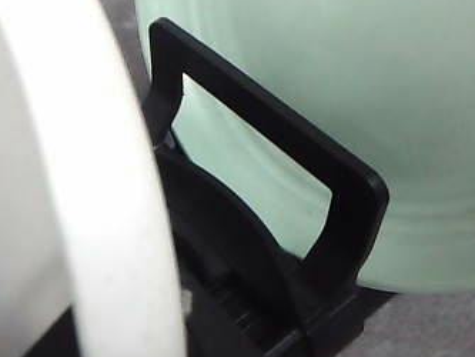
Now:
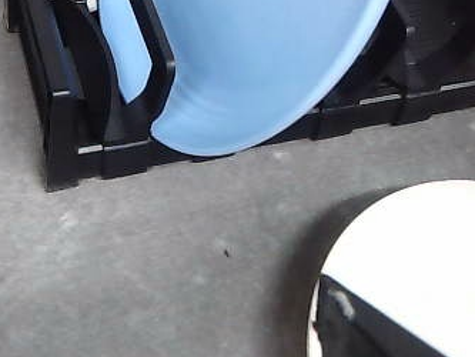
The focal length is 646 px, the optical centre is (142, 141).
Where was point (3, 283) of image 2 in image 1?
out of view
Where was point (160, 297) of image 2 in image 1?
out of view
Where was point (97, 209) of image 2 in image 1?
out of view
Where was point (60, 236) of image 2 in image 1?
out of view
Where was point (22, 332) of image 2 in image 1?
out of view
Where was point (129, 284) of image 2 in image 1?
out of view
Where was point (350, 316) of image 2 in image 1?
on the gripper
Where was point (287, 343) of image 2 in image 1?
out of view
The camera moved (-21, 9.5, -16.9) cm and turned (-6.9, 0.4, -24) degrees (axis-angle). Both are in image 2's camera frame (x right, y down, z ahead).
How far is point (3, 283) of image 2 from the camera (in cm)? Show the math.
Match in image 1: out of view, so can't triangulate
Depth by eye: about 29.9 cm
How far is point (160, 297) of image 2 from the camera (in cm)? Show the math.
Match in image 1: out of view, so can't triangulate
Depth by eye: about 30.6 cm
